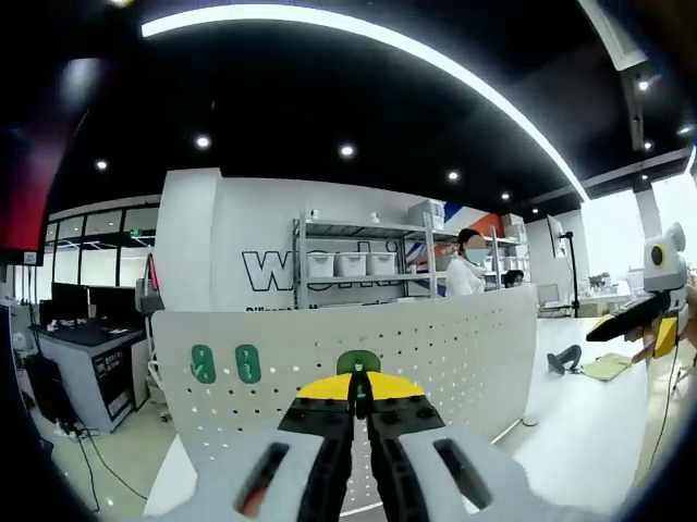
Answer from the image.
Work out how far point column 246, row 325 is from the camera's viewpoint. Give it in meters. Answer in JSON.
Answer: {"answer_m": 0.21}
Does point column 439, row 193 sit beyond the 2 metres mark from the camera? Answer in JSON.
Answer: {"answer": true}
Tell me which of point column 473, row 210 and point column 245, row 271 is more distant from the lens. Answer in JSON.
Answer: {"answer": "point column 473, row 210"}
How far is point column 509, row 123 away from point column 333, row 73 (meters)? Answer in JSON.
Answer: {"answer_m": 2.21}
What distance is point column 255, row 335 from the camera at (meters)? Answer in JSON.
Answer: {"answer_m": 0.22}
How far does point column 509, row 123 lie from the point of view of this shot (meters)? Answer in JSON.
Answer: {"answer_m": 2.01}
